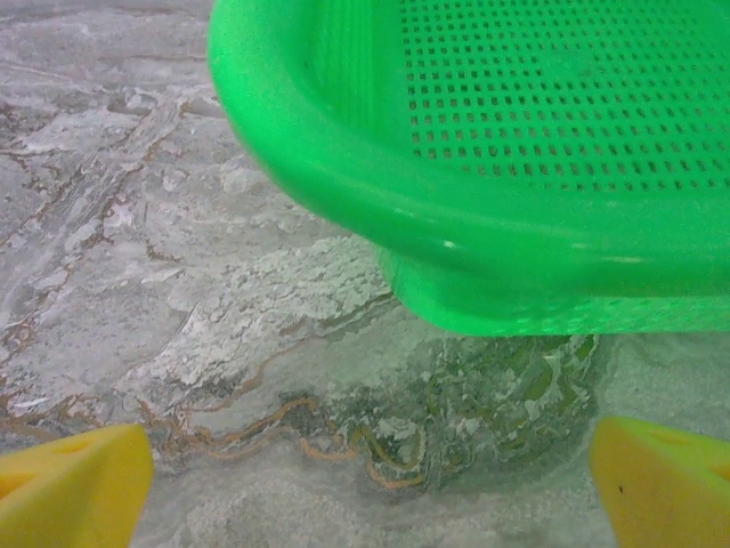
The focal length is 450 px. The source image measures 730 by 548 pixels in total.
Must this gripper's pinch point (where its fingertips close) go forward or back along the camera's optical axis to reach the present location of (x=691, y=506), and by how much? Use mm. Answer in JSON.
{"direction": "back", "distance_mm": 26}

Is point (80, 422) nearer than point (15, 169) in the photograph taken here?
Yes

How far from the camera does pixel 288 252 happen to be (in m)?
0.175

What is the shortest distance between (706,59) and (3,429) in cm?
35.1

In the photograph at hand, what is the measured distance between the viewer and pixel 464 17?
260mm

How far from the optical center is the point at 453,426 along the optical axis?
137mm

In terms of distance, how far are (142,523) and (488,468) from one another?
100 mm

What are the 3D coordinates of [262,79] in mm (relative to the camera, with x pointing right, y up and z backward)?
(-17, 33, -74)

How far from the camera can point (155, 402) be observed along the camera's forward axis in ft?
0.471

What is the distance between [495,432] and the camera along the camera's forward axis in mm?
135

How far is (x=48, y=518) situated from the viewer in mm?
67

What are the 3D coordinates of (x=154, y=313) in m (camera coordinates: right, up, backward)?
(-0.077, -0.014, -0.162)

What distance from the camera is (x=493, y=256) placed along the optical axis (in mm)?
57

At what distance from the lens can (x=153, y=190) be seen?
0.646ft

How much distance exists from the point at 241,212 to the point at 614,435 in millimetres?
154

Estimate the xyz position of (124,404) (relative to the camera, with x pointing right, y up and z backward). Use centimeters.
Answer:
(-7.8, -4.2, -14.3)

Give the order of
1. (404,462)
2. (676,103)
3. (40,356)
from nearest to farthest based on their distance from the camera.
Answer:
(404,462)
(40,356)
(676,103)

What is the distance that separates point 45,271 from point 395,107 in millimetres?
165

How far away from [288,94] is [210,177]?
14.1 cm

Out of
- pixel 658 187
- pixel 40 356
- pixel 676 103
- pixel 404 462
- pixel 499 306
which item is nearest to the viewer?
pixel 499 306

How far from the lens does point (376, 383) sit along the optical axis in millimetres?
145

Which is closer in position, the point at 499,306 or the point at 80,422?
the point at 499,306

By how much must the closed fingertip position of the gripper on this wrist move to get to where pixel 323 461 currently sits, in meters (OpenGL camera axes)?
(-0.014, -0.020, -0.039)

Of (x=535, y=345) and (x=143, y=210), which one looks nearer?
(x=535, y=345)

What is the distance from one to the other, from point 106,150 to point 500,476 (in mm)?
219

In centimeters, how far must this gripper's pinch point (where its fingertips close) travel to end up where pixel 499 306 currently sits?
4.6

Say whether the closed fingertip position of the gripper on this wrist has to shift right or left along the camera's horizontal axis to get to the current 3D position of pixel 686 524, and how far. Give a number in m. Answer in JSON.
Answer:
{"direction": "right", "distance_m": 0.048}
